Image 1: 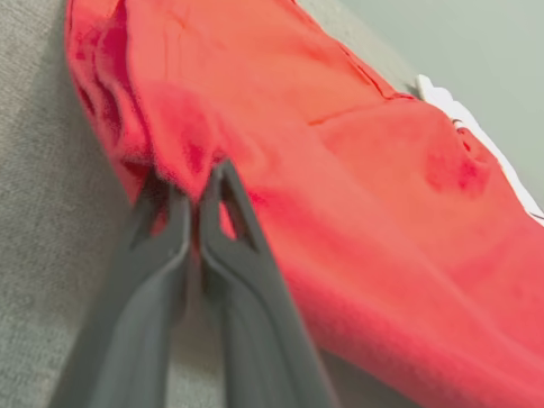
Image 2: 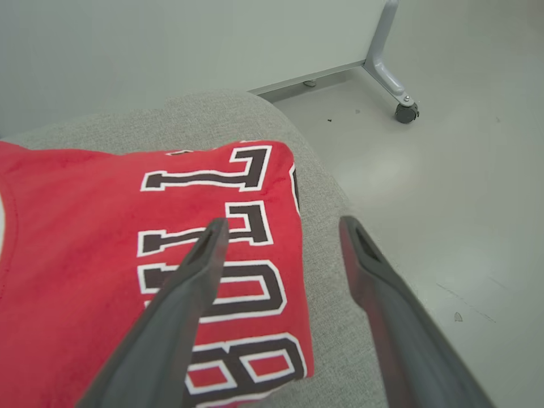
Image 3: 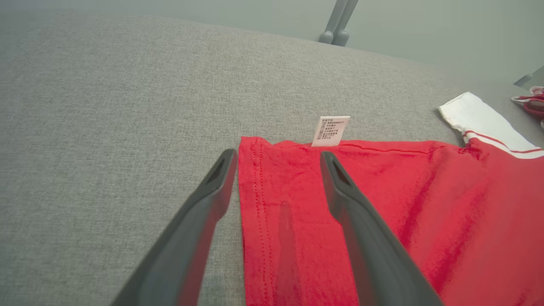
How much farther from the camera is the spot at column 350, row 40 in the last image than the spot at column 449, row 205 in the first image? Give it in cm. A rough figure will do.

33 cm

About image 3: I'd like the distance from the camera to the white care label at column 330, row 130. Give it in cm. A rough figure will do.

17 cm

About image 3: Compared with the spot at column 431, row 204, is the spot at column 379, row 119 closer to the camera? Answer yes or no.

no

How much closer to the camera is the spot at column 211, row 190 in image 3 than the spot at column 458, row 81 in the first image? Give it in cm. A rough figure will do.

79 cm

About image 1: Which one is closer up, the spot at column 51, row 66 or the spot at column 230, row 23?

the spot at column 51, row 66

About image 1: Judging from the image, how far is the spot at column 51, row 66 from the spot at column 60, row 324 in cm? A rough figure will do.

8 cm

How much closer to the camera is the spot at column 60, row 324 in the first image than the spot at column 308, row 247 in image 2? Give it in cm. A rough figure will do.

7 cm

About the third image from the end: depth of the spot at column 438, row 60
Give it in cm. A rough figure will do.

83 cm

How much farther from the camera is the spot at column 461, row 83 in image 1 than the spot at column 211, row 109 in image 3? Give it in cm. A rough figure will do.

68 cm

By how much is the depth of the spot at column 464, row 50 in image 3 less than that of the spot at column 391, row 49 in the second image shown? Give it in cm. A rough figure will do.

16 cm

